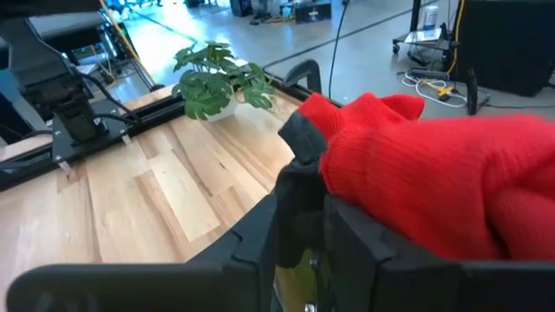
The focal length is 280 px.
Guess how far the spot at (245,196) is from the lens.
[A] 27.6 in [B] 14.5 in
B
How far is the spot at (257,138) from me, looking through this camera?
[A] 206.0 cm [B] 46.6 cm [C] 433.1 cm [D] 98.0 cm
B
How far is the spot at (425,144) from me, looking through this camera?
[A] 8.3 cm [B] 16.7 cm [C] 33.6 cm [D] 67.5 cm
A
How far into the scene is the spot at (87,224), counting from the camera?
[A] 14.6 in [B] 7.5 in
A
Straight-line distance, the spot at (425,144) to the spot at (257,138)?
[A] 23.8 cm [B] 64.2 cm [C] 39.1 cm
C
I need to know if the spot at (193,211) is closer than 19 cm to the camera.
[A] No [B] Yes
A
